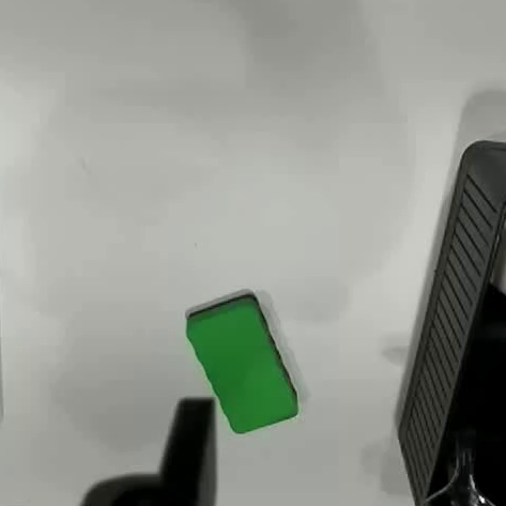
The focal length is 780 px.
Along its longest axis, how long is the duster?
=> 10.7 cm
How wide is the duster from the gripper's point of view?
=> 6.0 cm
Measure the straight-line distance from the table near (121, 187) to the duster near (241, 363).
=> 15.2 cm
